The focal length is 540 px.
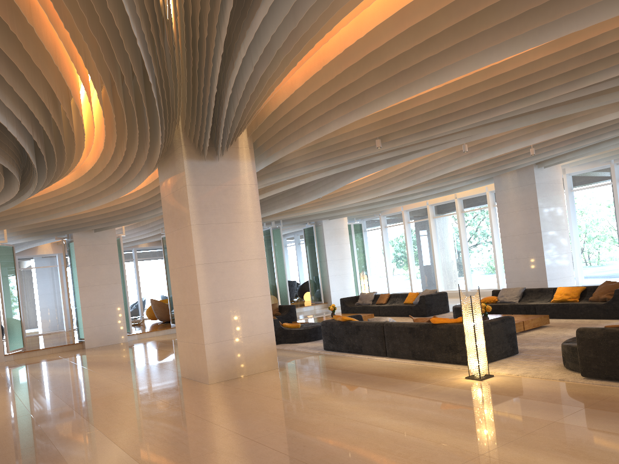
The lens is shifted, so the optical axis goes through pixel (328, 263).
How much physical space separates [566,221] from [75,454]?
12.9 meters

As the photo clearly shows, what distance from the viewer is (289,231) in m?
26.0

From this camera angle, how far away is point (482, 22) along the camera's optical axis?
5.10 meters

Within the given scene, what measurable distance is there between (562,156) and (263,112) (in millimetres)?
8041

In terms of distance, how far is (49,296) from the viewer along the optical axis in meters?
22.6

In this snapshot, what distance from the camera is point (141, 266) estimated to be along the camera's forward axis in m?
24.8

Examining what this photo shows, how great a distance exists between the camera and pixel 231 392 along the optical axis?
298 inches

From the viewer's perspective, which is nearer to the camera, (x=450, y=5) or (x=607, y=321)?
(x=450, y=5)

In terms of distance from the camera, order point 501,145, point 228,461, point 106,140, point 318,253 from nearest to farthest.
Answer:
1. point 228,461
2. point 106,140
3. point 501,145
4. point 318,253

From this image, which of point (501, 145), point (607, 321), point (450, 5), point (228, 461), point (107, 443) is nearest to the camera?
point (228, 461)

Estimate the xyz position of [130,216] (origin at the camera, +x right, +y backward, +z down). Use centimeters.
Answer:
(-534, -1447, -125)

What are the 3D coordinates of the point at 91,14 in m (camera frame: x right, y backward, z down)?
(-1.98, -4.49, -2.08)

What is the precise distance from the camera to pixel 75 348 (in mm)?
16296

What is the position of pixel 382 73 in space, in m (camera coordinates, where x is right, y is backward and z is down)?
(0.63, -6.20, -2.19)

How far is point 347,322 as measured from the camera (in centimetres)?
963

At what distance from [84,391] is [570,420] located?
7.61 metres

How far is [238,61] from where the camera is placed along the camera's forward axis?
489 centimetres

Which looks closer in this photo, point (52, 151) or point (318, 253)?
point (52, 151)

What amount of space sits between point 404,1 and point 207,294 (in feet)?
17.1

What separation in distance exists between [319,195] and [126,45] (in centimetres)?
1008

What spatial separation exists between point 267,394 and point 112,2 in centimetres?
498

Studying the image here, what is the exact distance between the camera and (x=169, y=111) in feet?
23.5

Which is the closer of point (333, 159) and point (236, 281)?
point (236, 281)
